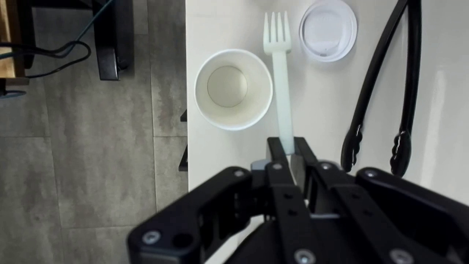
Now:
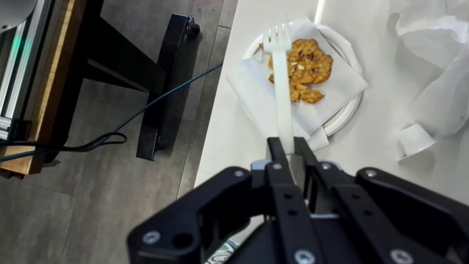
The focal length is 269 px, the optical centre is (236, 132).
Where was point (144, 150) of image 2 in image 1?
[107, 71]
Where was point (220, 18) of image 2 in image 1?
out of view
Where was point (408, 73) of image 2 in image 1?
out of view
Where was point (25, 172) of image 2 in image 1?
[11, 76]
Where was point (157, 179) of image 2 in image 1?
[127, 100]
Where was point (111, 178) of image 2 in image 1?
[80, 111]
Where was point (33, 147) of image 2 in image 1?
[10, 48]
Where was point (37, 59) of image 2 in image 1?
out of view
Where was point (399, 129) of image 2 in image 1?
out of view
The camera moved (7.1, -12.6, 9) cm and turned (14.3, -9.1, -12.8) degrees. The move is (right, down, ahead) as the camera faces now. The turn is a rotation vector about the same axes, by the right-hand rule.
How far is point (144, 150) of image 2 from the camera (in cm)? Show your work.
In image 1: (107, 71)
Lens distortion: small
Without the rotation = (107, 71) rotated by (-14.3, 9.1, 12.8) degrees = (167, 120)
Parallax in y = 120 - 150 = -30 px
Pixels from centre = 120 - 132 = -12 px
Depth = (focal length × move down - pixels from centre × move ahead) / parallax = (269 × (-12.6) - (-12) × 9) / (-30) = (-3389.4 - (-108)) / (-30) = -3281.4 / (-30) = 109.4 cm
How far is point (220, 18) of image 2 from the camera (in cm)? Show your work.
In image 1: out of view, so can't triangulate
Depth ≈ 125.3 cm
